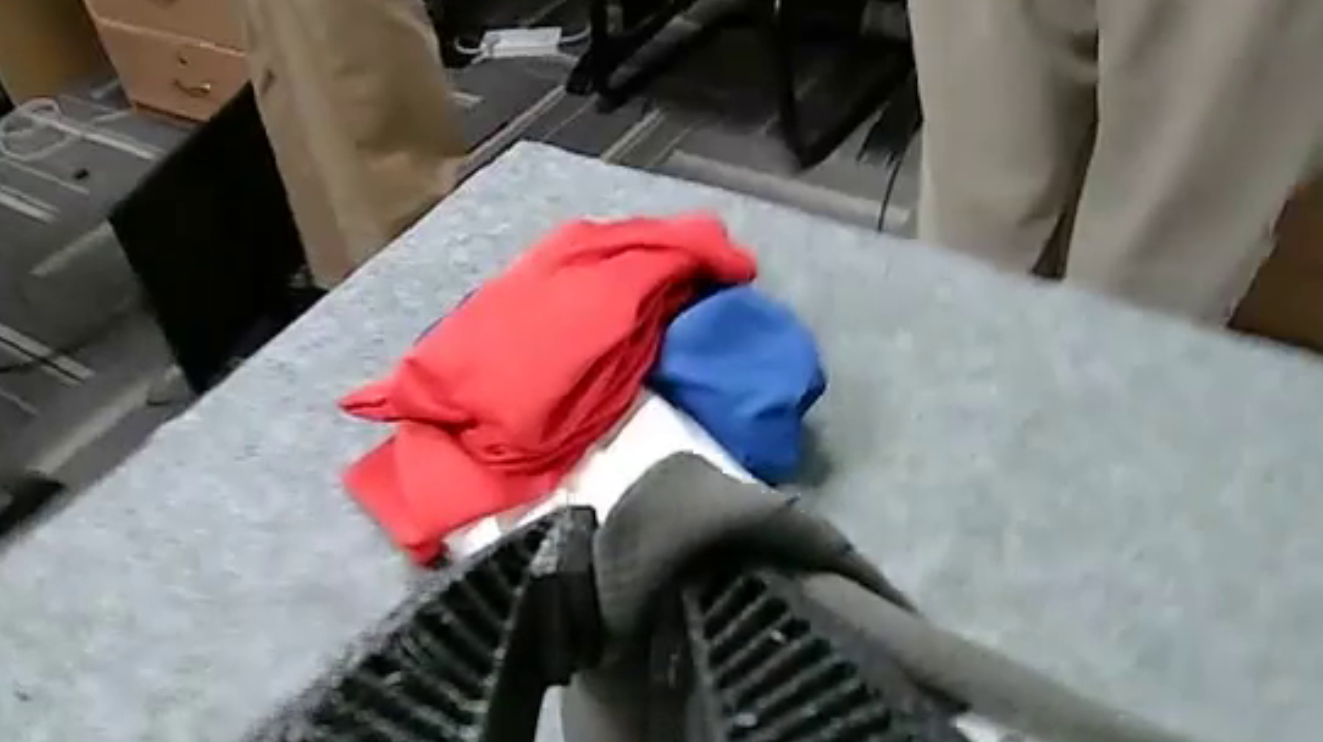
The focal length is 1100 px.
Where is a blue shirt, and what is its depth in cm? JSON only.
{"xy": [738, 377], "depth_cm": 51.1}
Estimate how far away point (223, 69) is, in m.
2.15
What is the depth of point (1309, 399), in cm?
50.7
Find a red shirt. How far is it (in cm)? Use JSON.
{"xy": [538, 369], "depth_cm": 52.9}
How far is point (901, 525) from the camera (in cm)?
49.0
